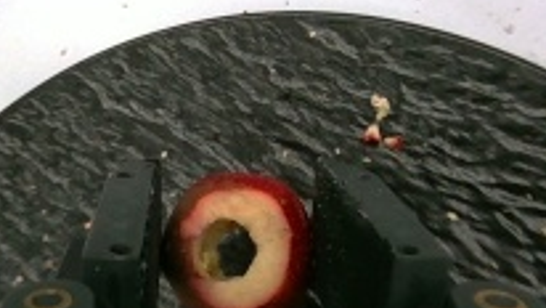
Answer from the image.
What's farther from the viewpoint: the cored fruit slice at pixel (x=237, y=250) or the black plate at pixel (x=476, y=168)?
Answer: The black plate.
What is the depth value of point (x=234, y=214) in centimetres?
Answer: Roughly 8.5 cm.
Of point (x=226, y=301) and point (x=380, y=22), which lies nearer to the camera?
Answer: Point (x=226, y=301).
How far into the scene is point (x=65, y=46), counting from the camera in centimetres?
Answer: Roughly 17.2 cm.
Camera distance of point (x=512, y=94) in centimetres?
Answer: Roughly 13.0 cm.
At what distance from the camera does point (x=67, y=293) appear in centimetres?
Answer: Roughly 6.4 cm.
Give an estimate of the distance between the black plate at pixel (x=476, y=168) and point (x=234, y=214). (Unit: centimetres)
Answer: Roughly 6.6 cm.
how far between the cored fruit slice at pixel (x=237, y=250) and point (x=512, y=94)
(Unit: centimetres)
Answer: Roughly 7.5 cm.
